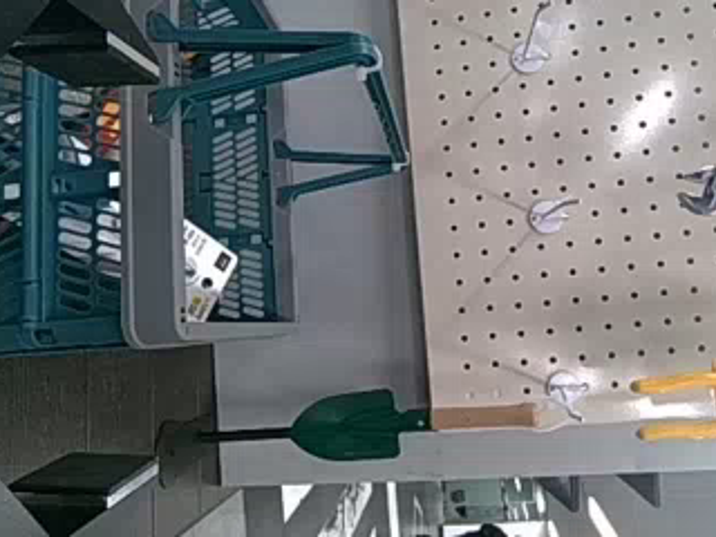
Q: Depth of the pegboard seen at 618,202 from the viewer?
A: About 0.47 m.
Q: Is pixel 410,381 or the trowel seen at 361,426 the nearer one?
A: The trowel seen at 361,426.
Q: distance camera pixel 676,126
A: About 0.47 m.
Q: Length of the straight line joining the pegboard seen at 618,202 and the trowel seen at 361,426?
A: About 0.34 m.
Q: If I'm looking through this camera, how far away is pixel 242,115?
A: About 0.48 m.
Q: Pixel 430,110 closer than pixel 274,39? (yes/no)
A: No.
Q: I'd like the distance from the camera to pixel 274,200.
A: About 0.46 m.
